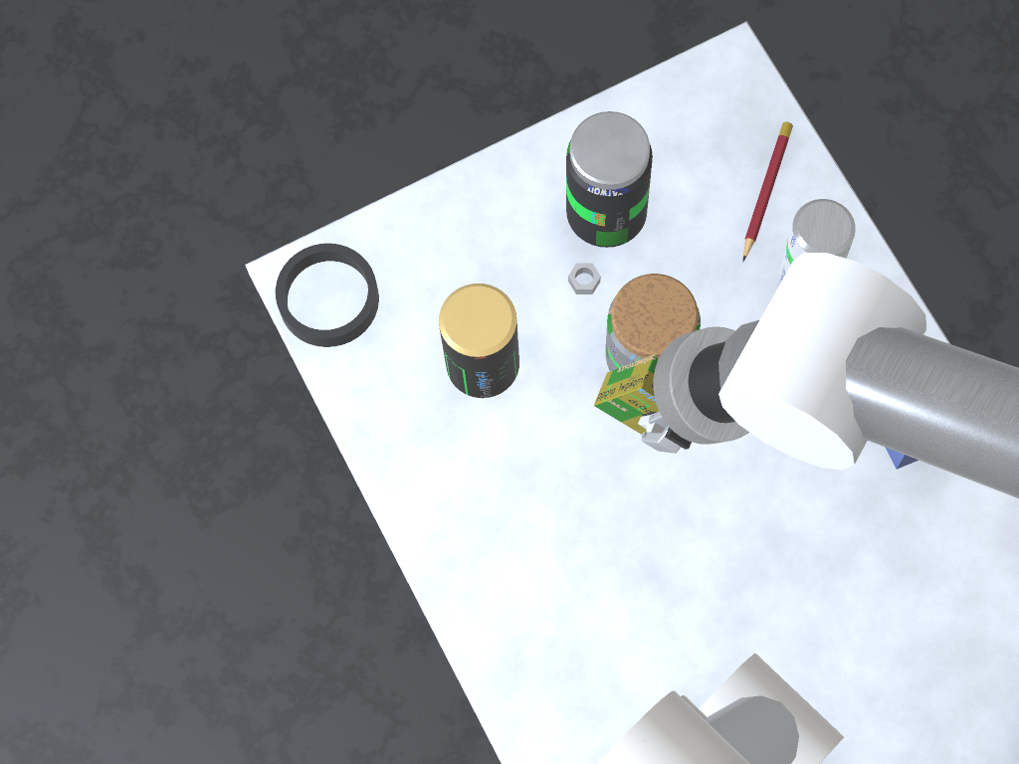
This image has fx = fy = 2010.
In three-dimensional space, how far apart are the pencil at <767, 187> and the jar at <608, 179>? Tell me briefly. About 0.21 metres apart.
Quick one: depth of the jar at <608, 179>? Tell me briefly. 1.71 metres from the camera.
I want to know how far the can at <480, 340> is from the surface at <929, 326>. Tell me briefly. Close to 0.42 metres.
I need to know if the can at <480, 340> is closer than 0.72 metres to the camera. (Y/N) N.
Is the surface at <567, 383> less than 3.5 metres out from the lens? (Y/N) Y.
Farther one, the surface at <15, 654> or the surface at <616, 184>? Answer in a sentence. The surface at <15, 654> is further.
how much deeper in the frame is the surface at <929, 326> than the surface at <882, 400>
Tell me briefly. Something like 0.57 metres.
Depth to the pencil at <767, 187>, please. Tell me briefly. Estimated at 1.85 metres.
